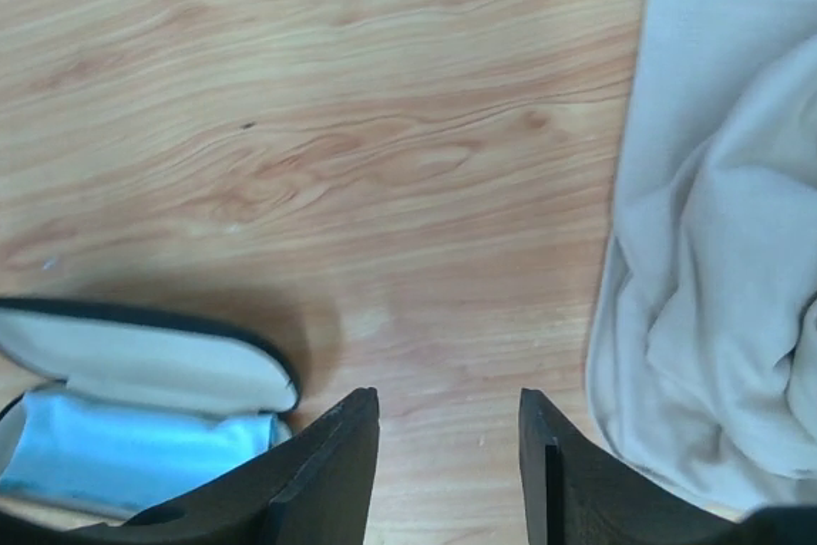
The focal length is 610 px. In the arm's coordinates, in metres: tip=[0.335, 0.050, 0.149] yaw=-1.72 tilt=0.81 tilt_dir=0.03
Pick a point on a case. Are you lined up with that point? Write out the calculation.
Case: pixel (151, 359)
Where the gripper would land, going straight down: (514, 346)
Offset right in the image ≈ -0.175 m
Offset up in the image ≈ -0.008 m
Image right, in the arm's axes = (cos(yaw), sin(yaw)) = (cos(-1.72), sin(-1.72)) = (-0.149, -0.989)
Image up, in the arm's axes = (-sin(yaw), cos(yaw)) = (0.989, -0.149)
Move = offset right · image right + offset up · image up = -0.175 · (-0.149, -0.989) + (-0.008) · (0.989, -0.149) = (0.018, 0.174) m
New position = tip + move = (0.335, 0.050) + (0.018, 0.174) = (0.353, 0.224) m
Length of the move = √(0.018² + 0.174²) = 0.175 m
Lined up (within 0.02 m)? 0.175 ≥ 0.02, so no
